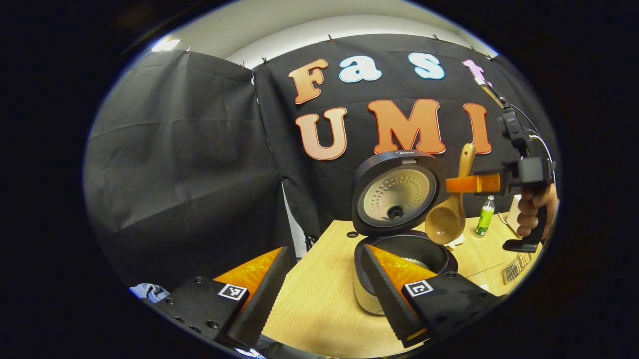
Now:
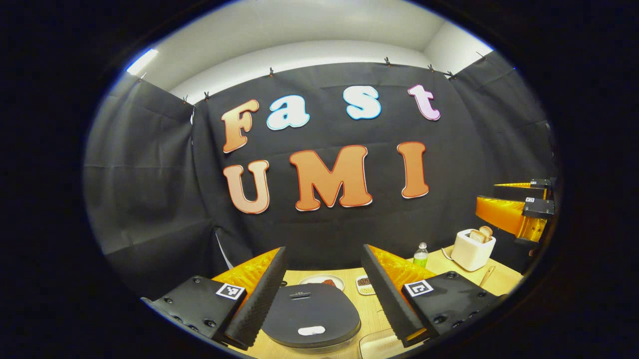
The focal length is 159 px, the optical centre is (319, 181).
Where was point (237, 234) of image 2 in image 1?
[303, 185]
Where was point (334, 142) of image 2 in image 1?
[408, 95]
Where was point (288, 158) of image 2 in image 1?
[366, 105]
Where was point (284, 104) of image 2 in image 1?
[354, 63]
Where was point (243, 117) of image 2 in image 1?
[313, 73]
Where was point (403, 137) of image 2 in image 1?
[467, 98]
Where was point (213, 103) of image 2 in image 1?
[274, 66]
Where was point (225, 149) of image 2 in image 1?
[297, 101]
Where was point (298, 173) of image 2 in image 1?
[377, 118]
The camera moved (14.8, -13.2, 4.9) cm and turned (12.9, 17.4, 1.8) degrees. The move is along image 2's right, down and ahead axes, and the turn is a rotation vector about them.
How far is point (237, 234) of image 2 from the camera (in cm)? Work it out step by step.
Same point in image 1: (303, 185)
Lens distortion: too large to triangulate
Depth by eye ~ 90.7 cm
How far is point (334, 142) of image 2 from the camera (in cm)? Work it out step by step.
Same point in image 1: (408, 95)
Lens distortion: too large to triangulate
Depth by eye ~ 73.7 cm
